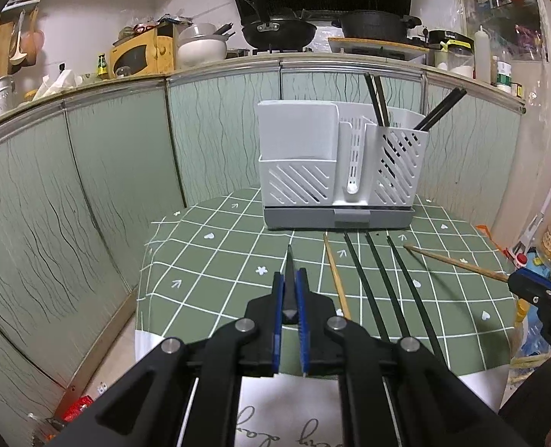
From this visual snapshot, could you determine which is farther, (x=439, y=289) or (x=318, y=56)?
(x=318, y=56)

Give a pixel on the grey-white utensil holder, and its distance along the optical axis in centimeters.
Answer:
(336, 170), 31.1 centimeters

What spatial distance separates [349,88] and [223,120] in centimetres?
43.3

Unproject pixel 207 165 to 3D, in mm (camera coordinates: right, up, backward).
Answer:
(-265, 224, -869)

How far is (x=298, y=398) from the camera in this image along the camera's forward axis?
0.507ft

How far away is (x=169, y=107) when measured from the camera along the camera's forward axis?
2.523ft

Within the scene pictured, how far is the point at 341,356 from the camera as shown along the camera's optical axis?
0.065 metres

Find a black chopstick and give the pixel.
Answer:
(289, 270)

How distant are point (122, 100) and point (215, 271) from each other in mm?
667

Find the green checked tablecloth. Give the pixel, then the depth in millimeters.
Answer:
[218, 258], 308 millimeters

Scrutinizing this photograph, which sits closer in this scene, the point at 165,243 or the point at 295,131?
the point at 295,131

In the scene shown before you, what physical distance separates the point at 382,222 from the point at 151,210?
784mm

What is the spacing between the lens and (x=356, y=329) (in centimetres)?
7.3

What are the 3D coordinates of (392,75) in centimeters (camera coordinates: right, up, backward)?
(34.3, 44.4, -53.7)

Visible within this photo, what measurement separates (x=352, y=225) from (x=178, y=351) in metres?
0.312

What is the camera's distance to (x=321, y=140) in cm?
29.6

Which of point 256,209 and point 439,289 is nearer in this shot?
point 439,289

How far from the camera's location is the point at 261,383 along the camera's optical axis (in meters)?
0.168

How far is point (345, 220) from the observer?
32.6 cm

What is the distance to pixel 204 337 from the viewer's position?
20.8 centimetres
